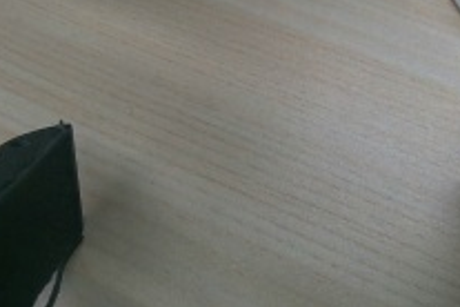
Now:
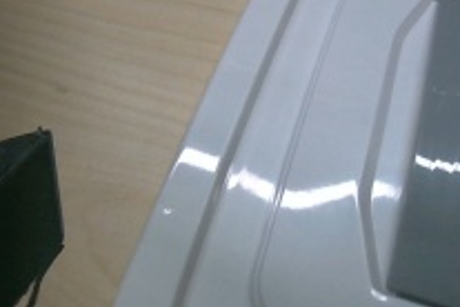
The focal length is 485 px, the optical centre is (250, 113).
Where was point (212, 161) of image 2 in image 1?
out of view
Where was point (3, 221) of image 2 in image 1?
on the gripper
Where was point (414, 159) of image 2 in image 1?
out of view
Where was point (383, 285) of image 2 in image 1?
out of view
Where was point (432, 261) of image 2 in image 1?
out of view
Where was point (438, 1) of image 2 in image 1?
out of view
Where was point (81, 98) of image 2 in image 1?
out of view
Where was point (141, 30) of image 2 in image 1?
out of view
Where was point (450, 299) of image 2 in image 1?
out of view
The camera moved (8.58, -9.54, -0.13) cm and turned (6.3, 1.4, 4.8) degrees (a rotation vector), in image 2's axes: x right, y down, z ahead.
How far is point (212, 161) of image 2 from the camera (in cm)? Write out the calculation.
In image 1: out of view, so can't triangulate
Depth ~ 15.9 cm
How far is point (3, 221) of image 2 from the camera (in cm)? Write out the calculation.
In image 1: it moves with the camera, so can't triangulate
Depth ~ 6.7 cm
